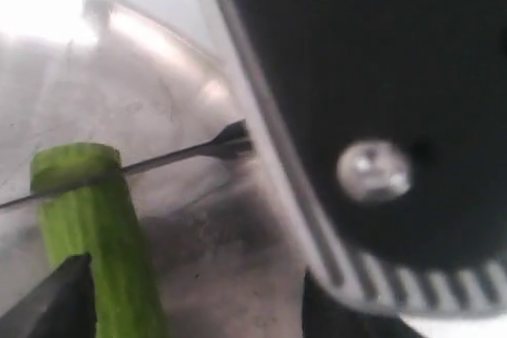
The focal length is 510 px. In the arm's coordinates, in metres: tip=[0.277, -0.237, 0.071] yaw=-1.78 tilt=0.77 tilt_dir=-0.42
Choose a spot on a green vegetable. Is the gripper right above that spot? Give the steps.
Green vegetable: pixel (107, 273)
Spot straight below the gripper: (168, 312)
Gap right in the picture ≈ -0.021 m
Gap up in the picture ≈ 0.005 m
Picture right, in the arm's axes = (cos(yaw), sin(yaw)) = (cos(-1.78), sin(-1.78)) = (-0.208, -0.978)
Picture up, in the arm's axes = (-sin(yaw), cos(yaw)) = (0.978, -0.208)
Move = gap right * picture right + gap up * picture up = -0.021 * (-0.208, -0.978) + 0.005 * (0.978, -0.208) = (0.009, 0.019) m
Target = tip + move = (0.277, -0.237) + (0.009, 0.019) = (0.286, -0.218) m
Length of the move = sqrt(0.009^2 + 0.019^2) = 0.021 m
Lined up (within 0.02 m)? 0.021 >= 0.02, so no
